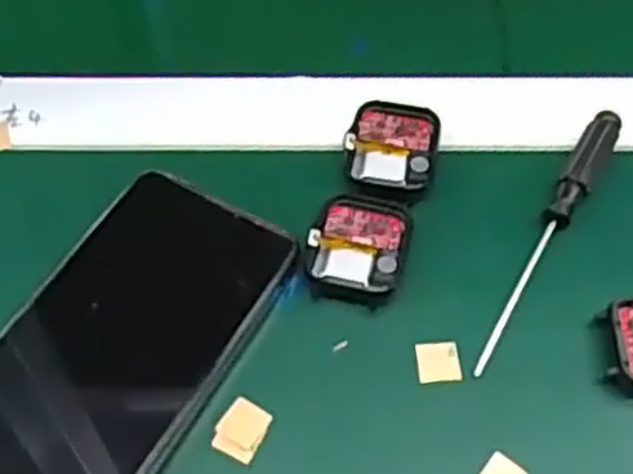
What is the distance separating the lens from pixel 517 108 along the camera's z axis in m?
0.379

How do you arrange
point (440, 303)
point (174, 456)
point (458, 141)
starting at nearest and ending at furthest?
point (174, 456)
point (440, 303)
point (458, 141)

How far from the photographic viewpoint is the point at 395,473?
0.303 meters

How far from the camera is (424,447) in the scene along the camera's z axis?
308mm

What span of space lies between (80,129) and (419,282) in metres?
0.164

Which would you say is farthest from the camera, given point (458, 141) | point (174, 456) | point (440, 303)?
point (458, 141)

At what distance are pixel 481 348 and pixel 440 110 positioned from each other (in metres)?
0.109

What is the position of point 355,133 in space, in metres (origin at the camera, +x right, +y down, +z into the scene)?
(0.016, -0.044, 0.371)

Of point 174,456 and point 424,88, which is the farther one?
point 424,88

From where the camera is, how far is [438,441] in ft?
1.014

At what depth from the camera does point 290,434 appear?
311 millimetres

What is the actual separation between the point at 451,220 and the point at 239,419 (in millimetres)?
117

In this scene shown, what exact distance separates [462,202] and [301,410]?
0.358ft

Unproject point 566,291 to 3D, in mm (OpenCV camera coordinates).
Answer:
(97, 21, 338)

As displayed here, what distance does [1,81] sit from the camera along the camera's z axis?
0.400m

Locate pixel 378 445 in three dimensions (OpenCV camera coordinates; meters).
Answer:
(0.022, 0.074, 0.308)

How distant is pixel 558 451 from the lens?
0.306 m

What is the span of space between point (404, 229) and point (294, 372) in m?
0.073

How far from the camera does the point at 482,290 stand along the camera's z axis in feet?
1.112

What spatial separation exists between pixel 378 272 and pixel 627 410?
10.3 centimetres

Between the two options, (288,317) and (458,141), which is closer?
(288,317)

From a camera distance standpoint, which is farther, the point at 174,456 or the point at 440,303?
the point at 440,303

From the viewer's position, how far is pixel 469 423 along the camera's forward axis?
31.3cm
